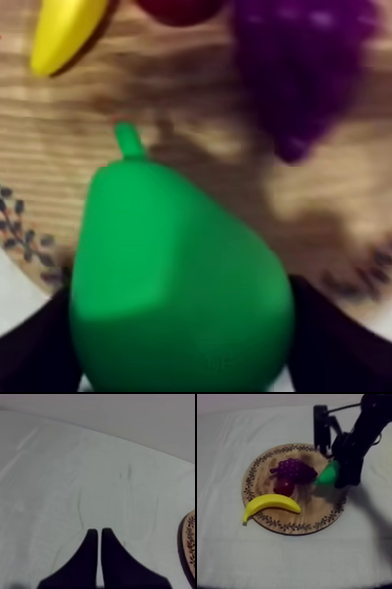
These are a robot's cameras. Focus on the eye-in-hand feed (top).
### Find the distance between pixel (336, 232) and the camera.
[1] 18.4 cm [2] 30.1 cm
[1] 18.4 cm

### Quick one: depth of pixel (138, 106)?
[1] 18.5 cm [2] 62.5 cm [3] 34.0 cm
[1] 18.5 cm

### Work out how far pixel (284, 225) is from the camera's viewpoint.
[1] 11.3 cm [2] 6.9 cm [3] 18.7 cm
[3] 18.7 cm

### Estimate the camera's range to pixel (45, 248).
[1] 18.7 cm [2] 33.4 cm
[1] 18.7 cm

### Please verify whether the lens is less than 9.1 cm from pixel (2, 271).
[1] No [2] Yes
[1] No

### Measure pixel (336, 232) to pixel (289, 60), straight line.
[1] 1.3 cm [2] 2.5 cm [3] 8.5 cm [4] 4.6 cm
[3] 8.5 cm

